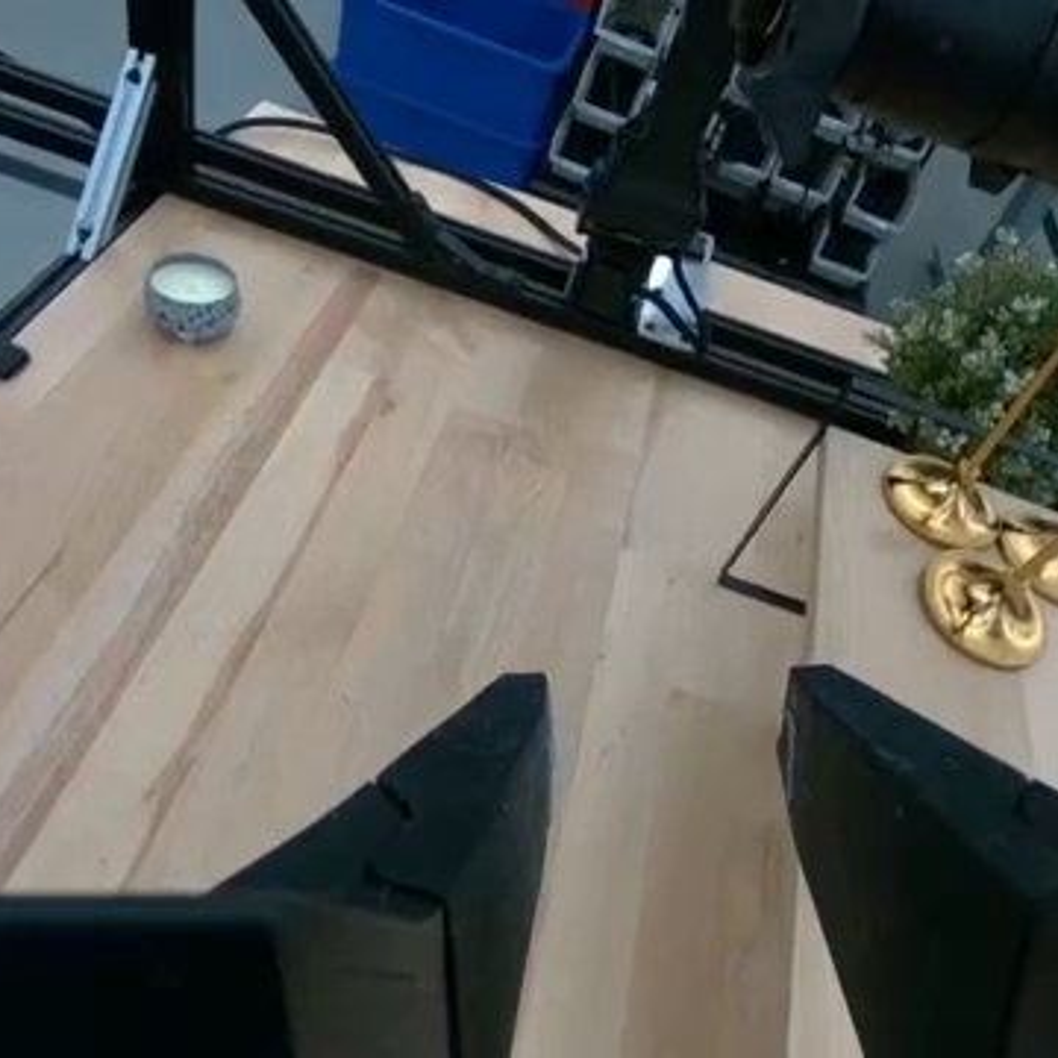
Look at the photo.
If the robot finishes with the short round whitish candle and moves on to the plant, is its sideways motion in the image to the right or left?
Right
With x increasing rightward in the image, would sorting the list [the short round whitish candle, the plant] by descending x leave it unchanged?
No
